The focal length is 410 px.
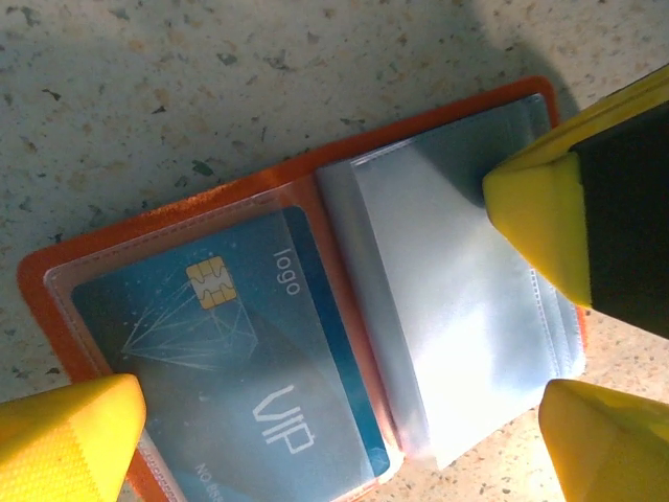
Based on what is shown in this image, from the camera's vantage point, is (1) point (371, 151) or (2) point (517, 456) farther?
(2) point (517, 456)

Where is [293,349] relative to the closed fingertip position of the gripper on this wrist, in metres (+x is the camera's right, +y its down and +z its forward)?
(-0.012, -0.009, 0.011)

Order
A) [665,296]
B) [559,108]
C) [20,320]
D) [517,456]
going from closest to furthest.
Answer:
[665,296]
[20,320]
[559,108]
[517,456]

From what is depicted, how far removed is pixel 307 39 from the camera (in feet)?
0.33

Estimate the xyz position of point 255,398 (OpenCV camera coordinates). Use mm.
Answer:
(-20, 38, 104)

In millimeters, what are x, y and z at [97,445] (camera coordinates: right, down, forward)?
(-45, 37, 76)

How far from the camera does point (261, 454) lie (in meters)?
0.11

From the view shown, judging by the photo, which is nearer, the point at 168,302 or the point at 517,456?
the point at 168,302

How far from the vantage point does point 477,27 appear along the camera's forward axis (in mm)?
110

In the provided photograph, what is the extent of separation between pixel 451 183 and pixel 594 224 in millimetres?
38

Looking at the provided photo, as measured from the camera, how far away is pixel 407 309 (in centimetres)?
11.2

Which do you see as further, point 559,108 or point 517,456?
point 517,456

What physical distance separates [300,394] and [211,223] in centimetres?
5.0

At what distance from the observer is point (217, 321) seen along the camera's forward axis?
0.320ft

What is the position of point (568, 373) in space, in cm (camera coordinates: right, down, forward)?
(7.8, 4.1, 13.5)

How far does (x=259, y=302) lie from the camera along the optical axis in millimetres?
100

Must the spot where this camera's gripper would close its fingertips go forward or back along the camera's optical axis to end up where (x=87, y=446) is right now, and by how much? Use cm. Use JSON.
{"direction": "back", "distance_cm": 2.0}

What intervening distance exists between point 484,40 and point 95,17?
0.316 ft

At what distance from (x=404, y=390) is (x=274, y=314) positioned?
0.05 metres

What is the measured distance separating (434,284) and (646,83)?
0.218ft

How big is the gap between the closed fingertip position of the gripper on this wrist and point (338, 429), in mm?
26

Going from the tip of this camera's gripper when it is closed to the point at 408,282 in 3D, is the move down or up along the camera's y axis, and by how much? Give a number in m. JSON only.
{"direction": "up", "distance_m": 0.025}

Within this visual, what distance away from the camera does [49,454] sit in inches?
2.50

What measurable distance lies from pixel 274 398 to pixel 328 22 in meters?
0.10

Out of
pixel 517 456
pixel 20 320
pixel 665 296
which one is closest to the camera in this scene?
pixel 665 296

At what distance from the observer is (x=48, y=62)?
8.6cm

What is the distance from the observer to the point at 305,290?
0.10 metres
